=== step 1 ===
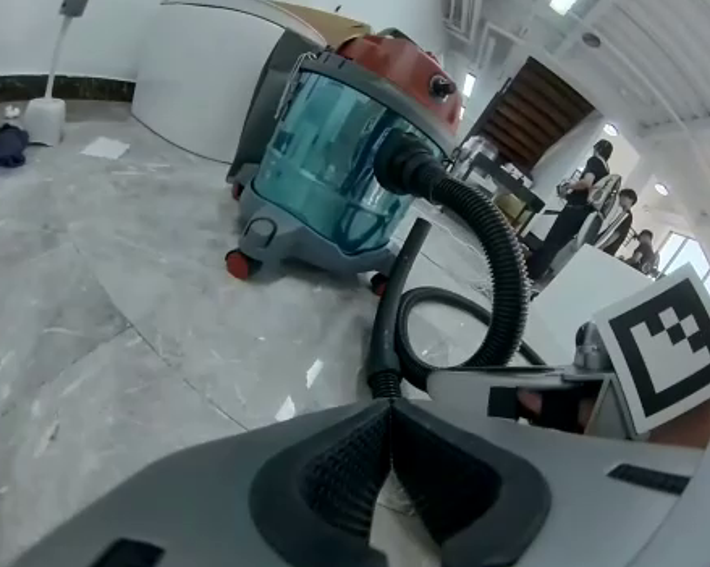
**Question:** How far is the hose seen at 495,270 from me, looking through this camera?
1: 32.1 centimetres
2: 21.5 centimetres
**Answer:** 2

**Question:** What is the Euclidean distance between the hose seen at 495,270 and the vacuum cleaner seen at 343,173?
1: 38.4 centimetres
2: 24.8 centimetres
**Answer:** 2

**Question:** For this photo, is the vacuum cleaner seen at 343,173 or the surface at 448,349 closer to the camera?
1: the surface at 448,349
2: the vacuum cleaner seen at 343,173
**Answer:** 2

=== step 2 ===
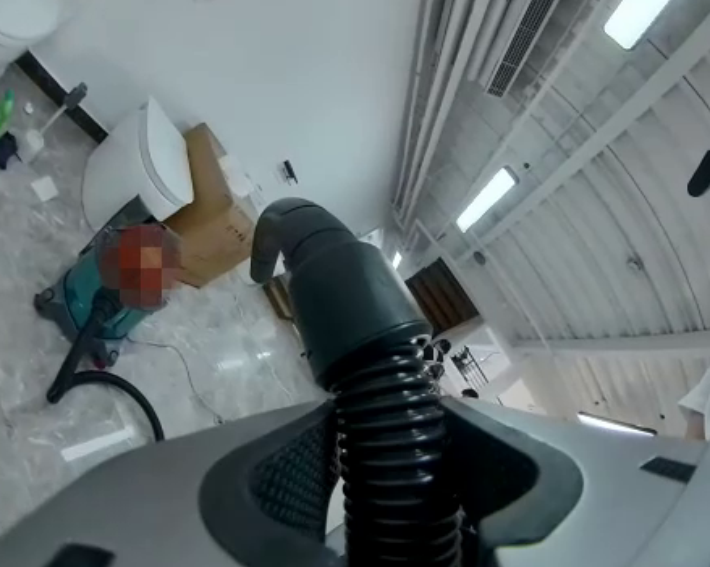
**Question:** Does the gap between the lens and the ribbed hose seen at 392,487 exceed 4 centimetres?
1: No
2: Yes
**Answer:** 2

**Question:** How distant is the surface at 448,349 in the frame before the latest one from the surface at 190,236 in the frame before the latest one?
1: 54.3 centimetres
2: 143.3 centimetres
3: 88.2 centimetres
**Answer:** 1

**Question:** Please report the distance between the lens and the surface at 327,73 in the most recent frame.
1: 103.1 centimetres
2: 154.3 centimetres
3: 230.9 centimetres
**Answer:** 2

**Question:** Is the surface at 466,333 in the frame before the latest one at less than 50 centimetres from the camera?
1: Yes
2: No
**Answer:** 2

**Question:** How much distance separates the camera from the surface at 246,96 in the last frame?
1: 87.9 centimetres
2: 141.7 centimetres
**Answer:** 2

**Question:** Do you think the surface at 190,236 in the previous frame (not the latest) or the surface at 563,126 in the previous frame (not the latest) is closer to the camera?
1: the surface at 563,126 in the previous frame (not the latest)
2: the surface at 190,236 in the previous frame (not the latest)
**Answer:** 2

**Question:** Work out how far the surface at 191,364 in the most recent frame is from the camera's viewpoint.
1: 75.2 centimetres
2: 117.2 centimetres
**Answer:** 2

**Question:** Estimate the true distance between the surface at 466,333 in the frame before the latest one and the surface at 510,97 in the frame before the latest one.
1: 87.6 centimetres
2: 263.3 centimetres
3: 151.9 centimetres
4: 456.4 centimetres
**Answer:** 4

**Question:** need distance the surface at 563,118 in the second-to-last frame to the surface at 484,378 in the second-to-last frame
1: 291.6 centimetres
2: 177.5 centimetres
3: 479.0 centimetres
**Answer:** 3

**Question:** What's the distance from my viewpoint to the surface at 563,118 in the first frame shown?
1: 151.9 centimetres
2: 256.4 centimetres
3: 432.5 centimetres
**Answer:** 2

